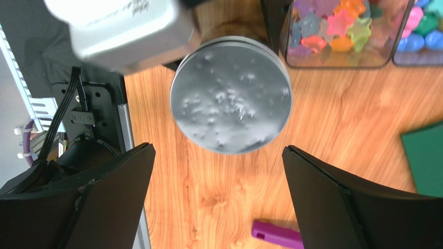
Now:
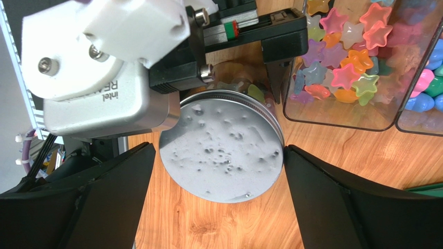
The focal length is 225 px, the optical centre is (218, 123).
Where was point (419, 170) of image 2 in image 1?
[414, 113]
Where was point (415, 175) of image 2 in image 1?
[410, 118]
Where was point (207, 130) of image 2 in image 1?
[217, 79]
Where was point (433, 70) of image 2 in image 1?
[422, 7]
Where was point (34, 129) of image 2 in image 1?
[32, 119]
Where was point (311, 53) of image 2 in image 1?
[305, 2]
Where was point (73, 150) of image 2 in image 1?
[76, 135]
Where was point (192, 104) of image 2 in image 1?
[200, 52]
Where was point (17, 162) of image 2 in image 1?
[19, 155]
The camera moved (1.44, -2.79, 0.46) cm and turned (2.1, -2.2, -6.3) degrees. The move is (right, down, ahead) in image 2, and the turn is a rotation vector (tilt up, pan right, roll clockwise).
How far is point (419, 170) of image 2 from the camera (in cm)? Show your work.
Same point in image 1: (414, 113)
Lens distortion: small
Corrected for the turn = (414, 113) rotated by (-2.1, 2.2, 6.3) degrees = (429, 144)
Parallax in y = 144 - 170 = -26 px
Pixels from centre = 144 - 123 = 21 px
Depth = (focal length * move down - pixels from centre * move ahead) / parallax = (225 * (-2.79) - 21 * 0.46) / (-26) = (-627.75 - 9.66) / (-26) = -637.41 / (-26) = 24.5 cm
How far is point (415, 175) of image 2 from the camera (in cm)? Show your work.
Same point in image 1: (410, 118)
Lens distortion: small
Corrected for the turn = (410, 118) rotated by (-2.1, 2.2, 6.3) degrees = (425, 149)
Parallax in y = 149 - 175 = -26 px
Pixels from centre = 149 - 123 = 26 px
Depth = (focal length * move down - pixels from centre * move ahead) / parallax = (225 * (-2.79) - 26 * 0.46) / (-26) = (-627.75 - 11.96) / (-26) = -639.71 / (-26) = 24.6 cm
